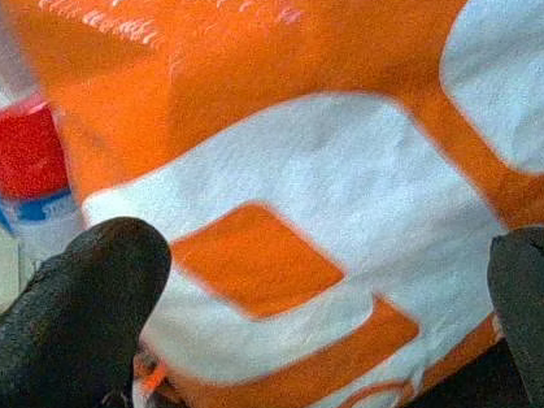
Compared with the surface at x=235, y=18, the surface at x=474, y=137 is farther from the lens by 4.7 centimetres.
The scene depth at the surface at x=47, y=239 is 32.5 centimetres.
Seen from the camera, the surface at x=246, y=112 lies at a depth of 19.8 centimetres.
Of the two, the surface at x=79, y=82 and the surface at x=25, y=118, the one nearest the camera is the surface at x=79, y=82.
The camera is separated from the surface at x=259, y=163 by 20.8 centimetres.
The segment joining the surface at x=235, y=18 and the surface at x=47, y=239 has a length of 20.8 centimetres.
